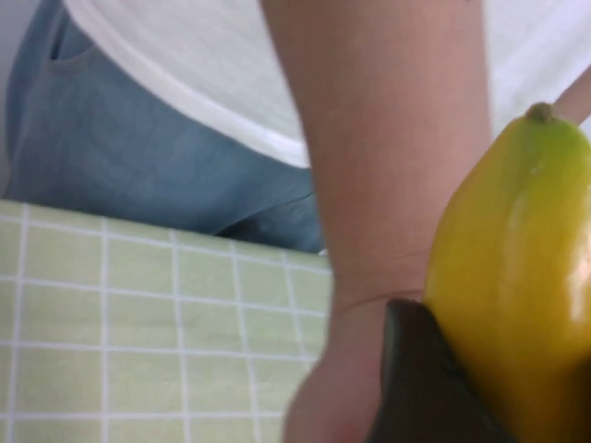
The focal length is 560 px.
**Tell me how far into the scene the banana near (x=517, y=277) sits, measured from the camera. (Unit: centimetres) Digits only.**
8.7

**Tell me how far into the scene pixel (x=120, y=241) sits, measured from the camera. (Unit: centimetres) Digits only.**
40.1

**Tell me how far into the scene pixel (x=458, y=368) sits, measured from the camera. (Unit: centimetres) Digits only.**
8.4

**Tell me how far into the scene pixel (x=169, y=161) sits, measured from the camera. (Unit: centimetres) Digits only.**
44.8

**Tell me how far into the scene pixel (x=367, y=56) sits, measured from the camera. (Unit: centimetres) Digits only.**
18.0

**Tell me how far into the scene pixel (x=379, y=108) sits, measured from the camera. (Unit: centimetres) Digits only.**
18.2

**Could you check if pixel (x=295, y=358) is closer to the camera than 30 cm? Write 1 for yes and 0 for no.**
0

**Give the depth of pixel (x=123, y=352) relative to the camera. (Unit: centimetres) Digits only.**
35.4

